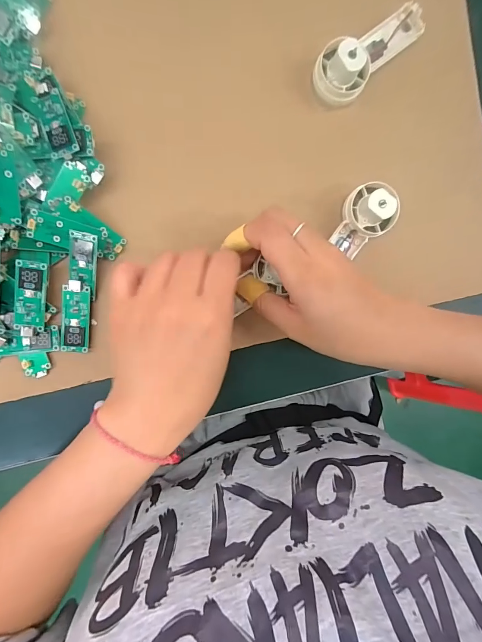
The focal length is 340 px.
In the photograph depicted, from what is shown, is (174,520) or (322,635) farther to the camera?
(174,520)

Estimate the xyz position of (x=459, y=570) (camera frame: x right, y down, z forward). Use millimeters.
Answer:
(101, 115, 152)

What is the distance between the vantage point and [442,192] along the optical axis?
28.1 centimetres

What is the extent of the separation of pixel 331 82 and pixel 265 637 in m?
0.339

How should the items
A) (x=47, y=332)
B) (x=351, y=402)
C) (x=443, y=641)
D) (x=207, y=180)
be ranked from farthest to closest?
1. (x=351, y=402)
2. (x=207, y=180)
3. (x=47, y=332)
4. (x=443, y=641)

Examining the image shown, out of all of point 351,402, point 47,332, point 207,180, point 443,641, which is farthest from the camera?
point 351,402

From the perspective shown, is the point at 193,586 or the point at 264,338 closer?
the point at 193,586

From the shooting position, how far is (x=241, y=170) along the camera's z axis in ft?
0.884

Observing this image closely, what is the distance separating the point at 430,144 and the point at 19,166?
30.5 cm

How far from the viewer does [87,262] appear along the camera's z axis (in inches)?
9.25

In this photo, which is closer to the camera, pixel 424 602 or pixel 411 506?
pixel 424 602

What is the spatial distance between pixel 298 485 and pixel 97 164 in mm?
252

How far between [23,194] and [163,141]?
10.4cm

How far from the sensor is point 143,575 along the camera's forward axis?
174mm

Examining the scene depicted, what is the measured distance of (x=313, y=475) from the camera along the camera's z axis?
0.698 feet

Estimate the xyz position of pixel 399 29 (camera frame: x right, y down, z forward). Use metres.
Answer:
(0.121, -0.223, 0.266)

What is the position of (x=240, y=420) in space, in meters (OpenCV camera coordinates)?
(-0.001, 0.096, 0.321)

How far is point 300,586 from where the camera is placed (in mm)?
153

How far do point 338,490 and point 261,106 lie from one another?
277 millimetres

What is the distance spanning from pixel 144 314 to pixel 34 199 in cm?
13.1

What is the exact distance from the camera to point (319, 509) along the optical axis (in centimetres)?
19.3

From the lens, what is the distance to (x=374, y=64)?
0.270 meters

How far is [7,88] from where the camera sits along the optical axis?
217 mm
